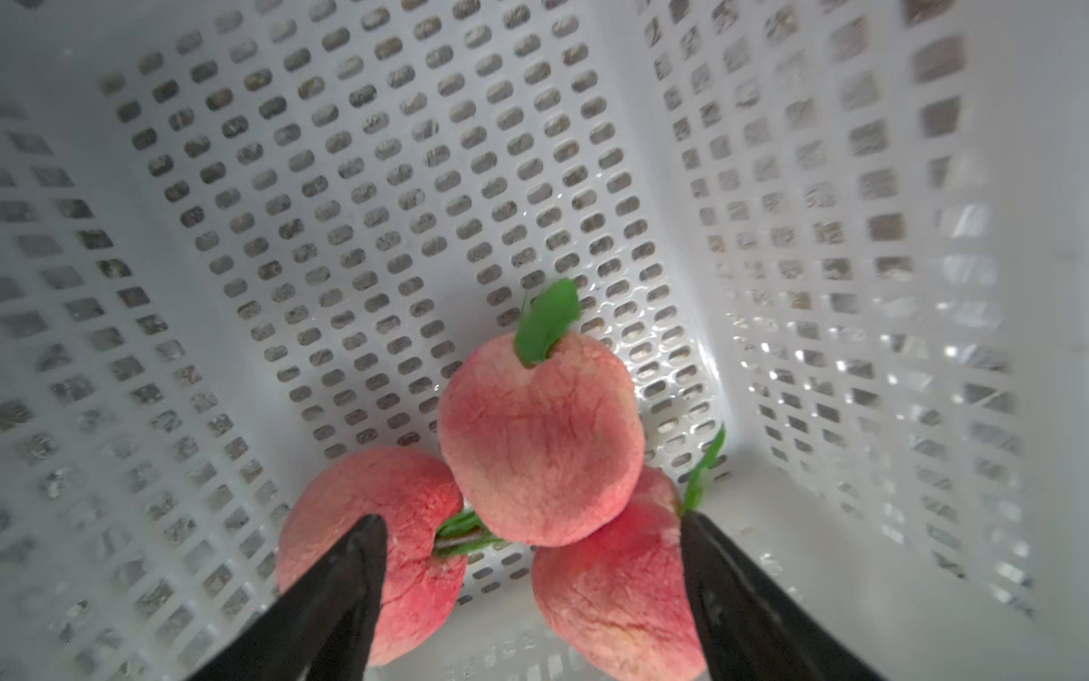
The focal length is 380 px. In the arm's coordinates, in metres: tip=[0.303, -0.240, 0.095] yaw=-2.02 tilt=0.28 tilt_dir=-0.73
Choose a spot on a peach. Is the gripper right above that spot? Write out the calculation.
Peach: at (395, 483)
Spot straight below the gripper: (532, 496)
Offset right in the picture: about -0.046 m
Offset up in the picture: about -0.008 m (measured in the arm's xy plane; from this camera angle, the point appears above the landing spot)
Picture right, in the arm's axes = (cos(yaw), sin(yaw)) = (cos(-2.02), sin(-2.02)) = (-0.434, -0.901)
Picture up, in the arm's axes = (-sin(yaw), cos(yaw)) = (0.901, -0.434)
Move = offset right * picture right + offset up * picture up = -0.046 * (-0.434, -0.901) + (-0.008) * (0.901, -0.434) = (0.013, 0.045) m
Target = tip + move = (0.303, -0.240) + (0.013, 0.045) = (0.316, -0.195) m
Distance to move = sqrt(0.013^2 + 0.045^2) = 0.047 m
Lined up (within 0.02 m)? 0.047 >= 0.02, so no
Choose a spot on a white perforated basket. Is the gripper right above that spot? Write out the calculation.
White perforated basket: at (300, 188)
Spot straight below the gripper: (532, 496)
Offset right in the picture: about -0.083 m
Offset up in the picture: about 0.088 m
Picture right, in the arm's axes = (cos(yaw), sin(yaw)) = (cos(-2.02), sin(-2.02)) = (-0.434, -0.901)
Picture up, in the arm's axes = (-sin(yaw), cos(yaw)) = (0.901, -0.434)
Move = offset right * picture right + offset up * picture up = -0.083 * (-0.434, -0.901) + 0.088 * (0.901, -0.434) = (0.115, 0.037) m
Target = tip + move = (0.303, -0.240) + (0.115, 0.037) = (0.418, -0.203) m
Distance to move = sqrt(0.115^2 + 0.037^2) = 0.121 m
Lined up (within 0.02 m)? 0.121 >= 0.02, so no
